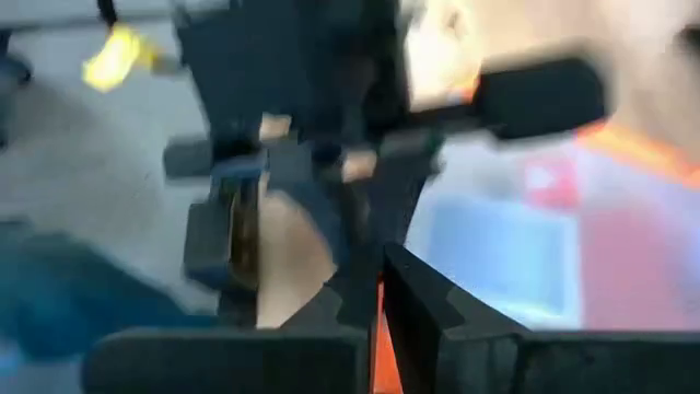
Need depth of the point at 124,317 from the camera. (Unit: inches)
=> Estimated at 22.1 inches.
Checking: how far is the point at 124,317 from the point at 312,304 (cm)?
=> Somewhere around 63.2 centimetres.
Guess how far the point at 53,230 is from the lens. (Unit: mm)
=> About 1107 millimetres from the camera.
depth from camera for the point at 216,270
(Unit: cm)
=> Close to 18.2 centimetres.
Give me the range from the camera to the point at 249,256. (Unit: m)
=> 0.210 metres from the camera.
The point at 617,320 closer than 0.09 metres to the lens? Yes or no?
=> No
